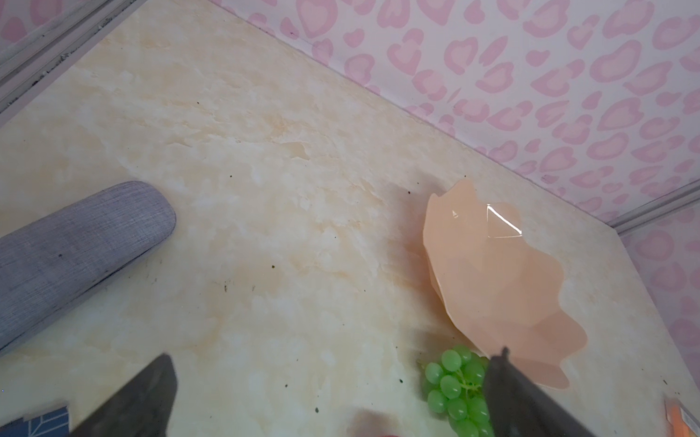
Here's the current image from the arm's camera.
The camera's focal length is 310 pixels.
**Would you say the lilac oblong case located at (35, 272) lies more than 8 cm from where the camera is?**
Yep

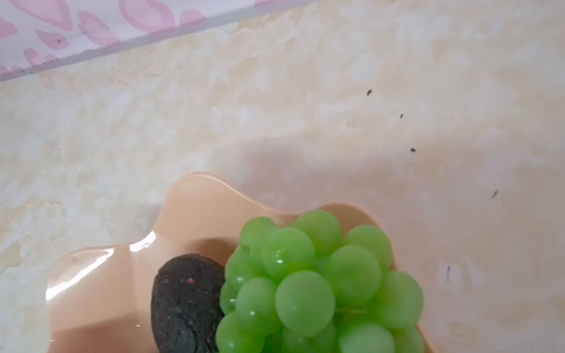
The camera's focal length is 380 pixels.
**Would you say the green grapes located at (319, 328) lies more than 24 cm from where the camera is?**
Nope

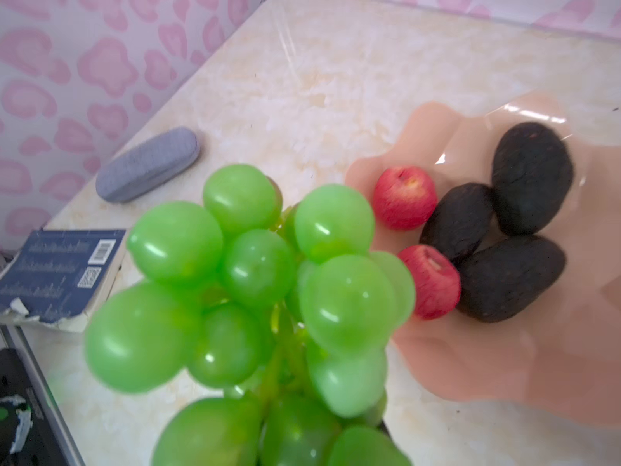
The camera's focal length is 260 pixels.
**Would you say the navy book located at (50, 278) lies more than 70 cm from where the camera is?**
Nope

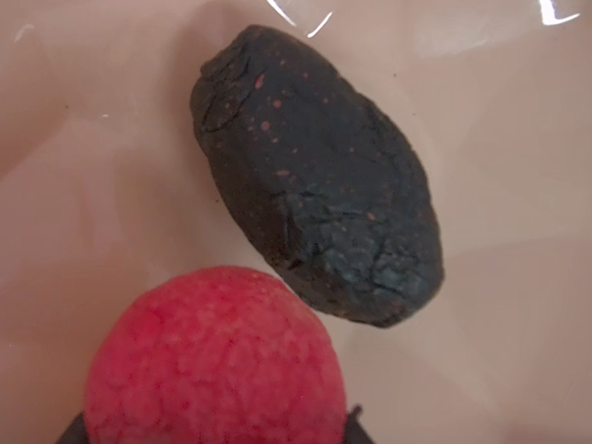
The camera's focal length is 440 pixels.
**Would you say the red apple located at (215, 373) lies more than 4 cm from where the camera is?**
Yep

